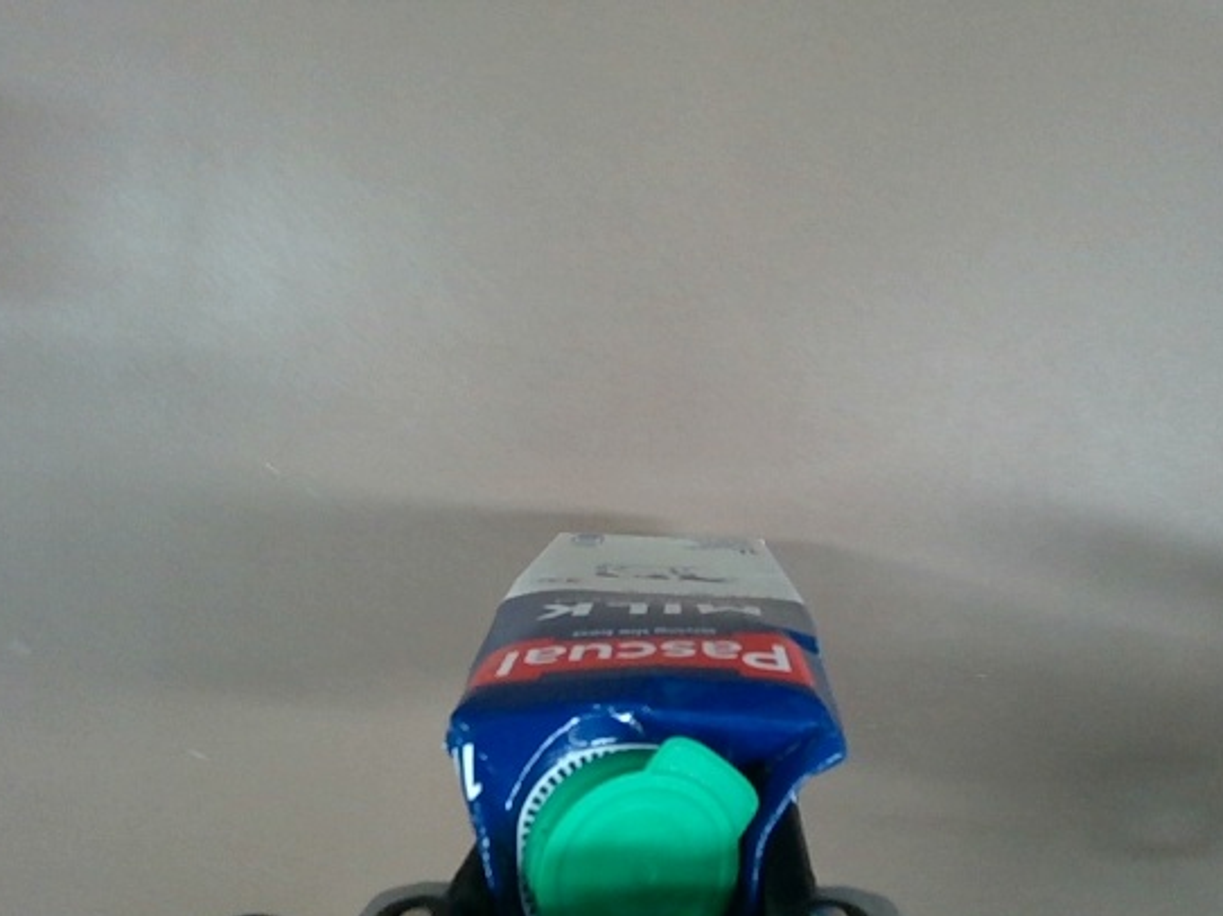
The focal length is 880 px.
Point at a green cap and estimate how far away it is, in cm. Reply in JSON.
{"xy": [630, 856], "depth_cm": 11.9}
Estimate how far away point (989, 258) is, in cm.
36.3
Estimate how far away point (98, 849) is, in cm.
37.5
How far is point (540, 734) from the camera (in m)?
0.122
